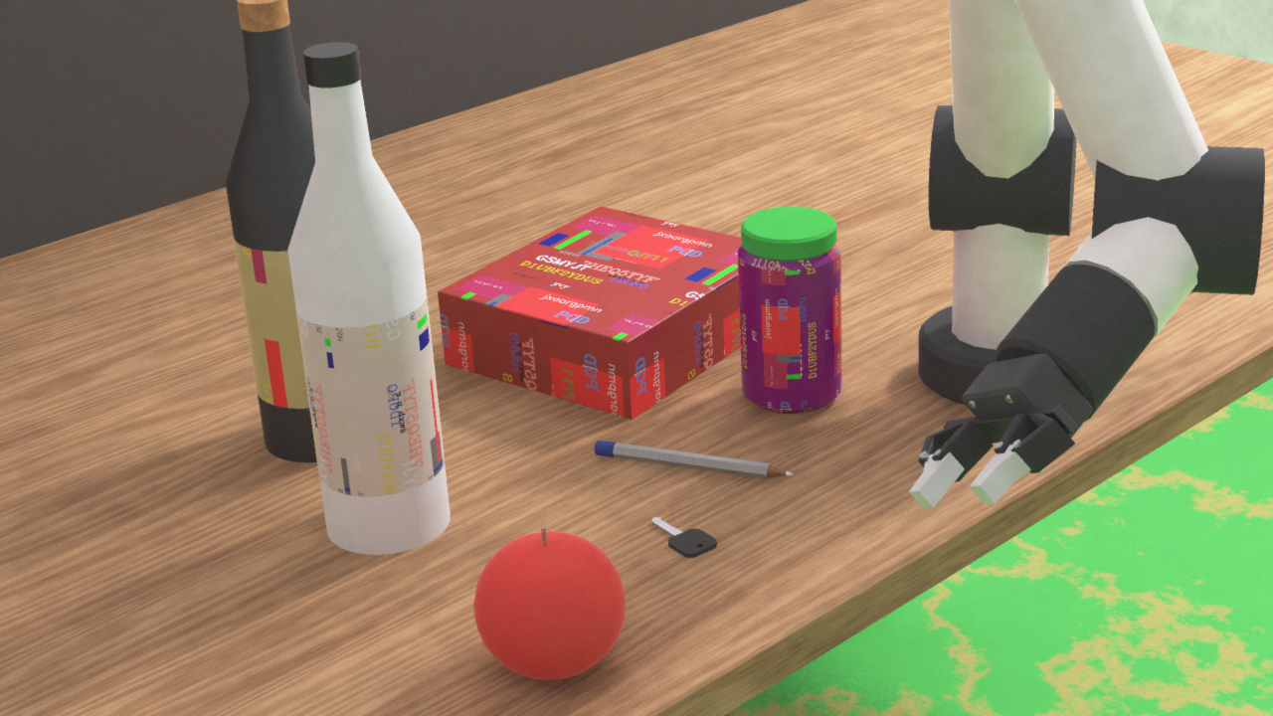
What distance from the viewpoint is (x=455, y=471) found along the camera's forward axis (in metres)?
1.260

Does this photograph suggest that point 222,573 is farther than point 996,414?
Yes

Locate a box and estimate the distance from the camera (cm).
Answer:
[600, 311], 133.3 cm

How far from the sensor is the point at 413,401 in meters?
1.140

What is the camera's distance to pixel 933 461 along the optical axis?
1056 mm

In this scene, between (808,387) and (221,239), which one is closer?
(808,387)

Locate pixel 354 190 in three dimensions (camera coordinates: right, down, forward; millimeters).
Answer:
(-157, -94, 1090)

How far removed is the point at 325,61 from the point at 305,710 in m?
0.349

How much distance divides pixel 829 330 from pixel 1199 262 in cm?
28.7

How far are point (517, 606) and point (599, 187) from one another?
0.765 meters

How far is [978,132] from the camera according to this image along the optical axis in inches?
47.96

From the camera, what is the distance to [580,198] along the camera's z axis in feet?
5.564

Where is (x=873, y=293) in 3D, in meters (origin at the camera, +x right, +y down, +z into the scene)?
(0.180, -0.049, 1.480)

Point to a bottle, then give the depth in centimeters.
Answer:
[364, 330], 110.8 centimeters

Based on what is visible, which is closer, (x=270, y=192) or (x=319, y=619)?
(x=319, y=619)

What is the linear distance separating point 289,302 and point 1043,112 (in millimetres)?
486

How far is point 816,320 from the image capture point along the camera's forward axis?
1.276 metres

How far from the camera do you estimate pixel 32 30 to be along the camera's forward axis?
5.246 ft

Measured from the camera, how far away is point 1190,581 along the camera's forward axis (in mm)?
2680
